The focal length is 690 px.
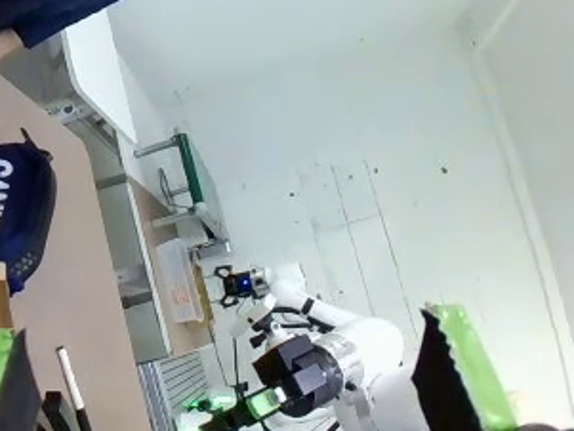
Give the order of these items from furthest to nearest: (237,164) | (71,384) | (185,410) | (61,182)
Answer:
(237,164)
(185,410)
(61,182)
(71,384)

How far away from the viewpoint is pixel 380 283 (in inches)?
132.61

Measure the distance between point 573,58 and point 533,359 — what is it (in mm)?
1461

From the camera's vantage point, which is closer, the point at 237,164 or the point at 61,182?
the point at 61,182

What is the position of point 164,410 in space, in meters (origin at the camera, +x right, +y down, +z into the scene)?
(-0.367, 0.614, 2.082)

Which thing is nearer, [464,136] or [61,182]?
[61,182]

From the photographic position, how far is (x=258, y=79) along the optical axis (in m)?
3.68

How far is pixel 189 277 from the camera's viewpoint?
2575 mm

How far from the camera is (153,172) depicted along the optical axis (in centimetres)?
254.8

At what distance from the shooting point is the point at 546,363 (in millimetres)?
3277

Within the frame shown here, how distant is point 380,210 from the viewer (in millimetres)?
3467

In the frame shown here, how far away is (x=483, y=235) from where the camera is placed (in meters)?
3.43

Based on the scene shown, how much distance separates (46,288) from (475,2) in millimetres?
3274

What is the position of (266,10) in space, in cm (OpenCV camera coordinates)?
(-9.1, -100.7, 331.1)

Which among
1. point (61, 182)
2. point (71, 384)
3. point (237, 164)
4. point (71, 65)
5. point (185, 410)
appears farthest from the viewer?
point (237, 164)

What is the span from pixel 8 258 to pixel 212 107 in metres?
3.10

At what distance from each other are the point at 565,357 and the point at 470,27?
6.060ft

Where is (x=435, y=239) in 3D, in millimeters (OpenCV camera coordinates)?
(748, 125, 3430)

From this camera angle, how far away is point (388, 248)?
3.42 metres

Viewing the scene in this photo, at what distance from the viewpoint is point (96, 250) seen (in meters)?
1.16

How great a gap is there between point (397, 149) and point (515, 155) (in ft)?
2.12

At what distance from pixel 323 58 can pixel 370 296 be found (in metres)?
1.31
